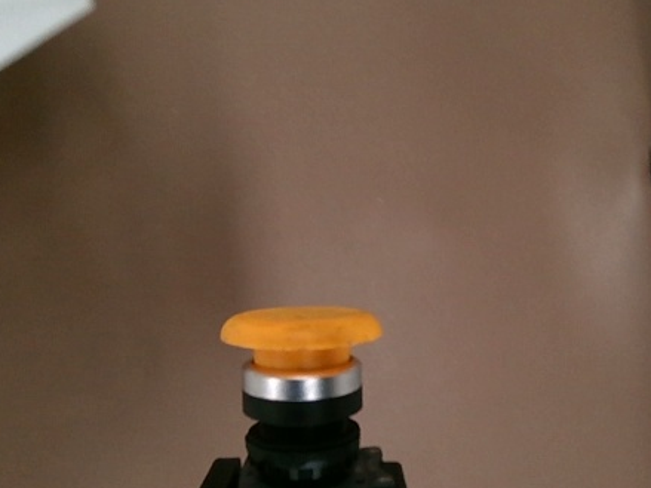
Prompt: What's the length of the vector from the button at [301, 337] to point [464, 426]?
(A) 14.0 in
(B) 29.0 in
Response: A

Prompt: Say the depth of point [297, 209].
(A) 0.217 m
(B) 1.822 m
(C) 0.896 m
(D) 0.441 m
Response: D

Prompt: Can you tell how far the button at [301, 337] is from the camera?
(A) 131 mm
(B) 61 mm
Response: A

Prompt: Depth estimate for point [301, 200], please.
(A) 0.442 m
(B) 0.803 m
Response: A

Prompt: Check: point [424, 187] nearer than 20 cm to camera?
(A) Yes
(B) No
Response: B

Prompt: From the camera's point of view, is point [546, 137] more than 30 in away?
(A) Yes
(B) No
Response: B

